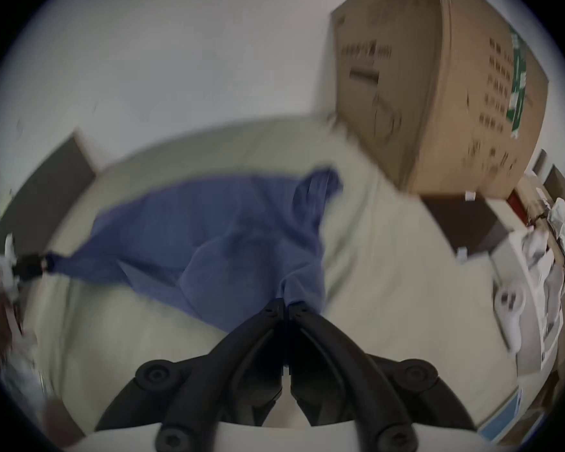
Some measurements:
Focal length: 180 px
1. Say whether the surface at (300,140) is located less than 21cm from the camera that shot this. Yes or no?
No
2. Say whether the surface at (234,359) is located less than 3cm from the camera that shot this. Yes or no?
No
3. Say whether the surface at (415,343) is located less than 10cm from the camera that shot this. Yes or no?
No
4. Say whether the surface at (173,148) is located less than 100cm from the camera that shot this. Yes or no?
Yes
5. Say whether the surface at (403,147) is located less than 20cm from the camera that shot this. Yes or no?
No
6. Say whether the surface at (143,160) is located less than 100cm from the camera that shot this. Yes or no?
Yes
